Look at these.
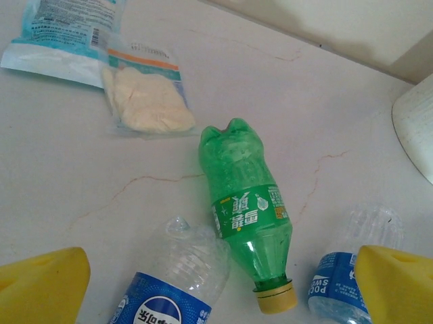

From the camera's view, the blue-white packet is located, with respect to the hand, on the left.
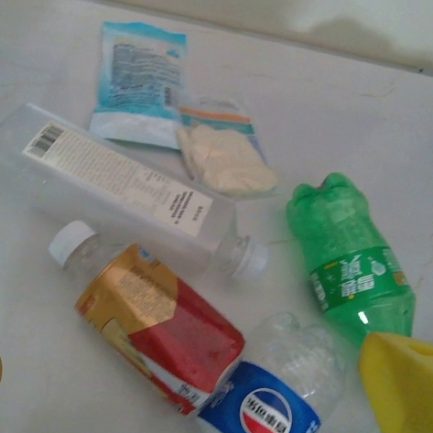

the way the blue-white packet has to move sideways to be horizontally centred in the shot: right.
